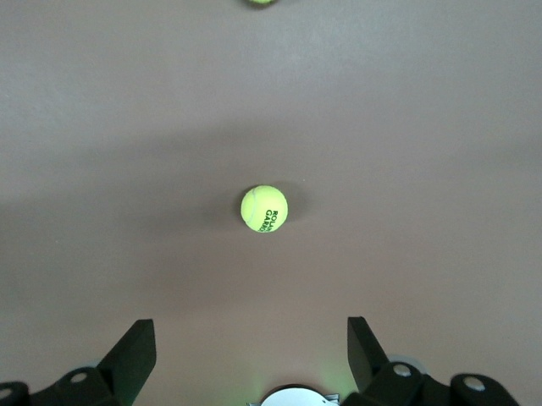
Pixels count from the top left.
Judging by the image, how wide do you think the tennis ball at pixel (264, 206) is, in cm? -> 6.6
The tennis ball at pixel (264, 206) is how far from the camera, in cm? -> 45.3
